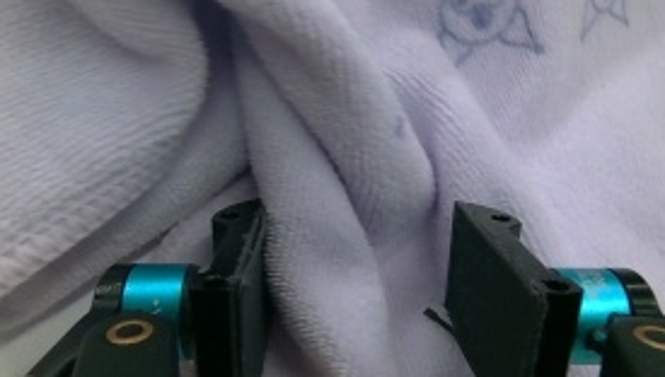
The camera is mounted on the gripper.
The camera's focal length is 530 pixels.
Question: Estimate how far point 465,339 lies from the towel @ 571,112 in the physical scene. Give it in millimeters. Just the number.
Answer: 81

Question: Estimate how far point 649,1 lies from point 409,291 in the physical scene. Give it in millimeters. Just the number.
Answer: 137

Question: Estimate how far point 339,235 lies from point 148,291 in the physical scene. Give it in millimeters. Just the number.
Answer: 33

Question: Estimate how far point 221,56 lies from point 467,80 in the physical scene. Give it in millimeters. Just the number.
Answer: 64

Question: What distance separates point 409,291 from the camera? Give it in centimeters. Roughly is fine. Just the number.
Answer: 10

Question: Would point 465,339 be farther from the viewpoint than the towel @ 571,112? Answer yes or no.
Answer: no

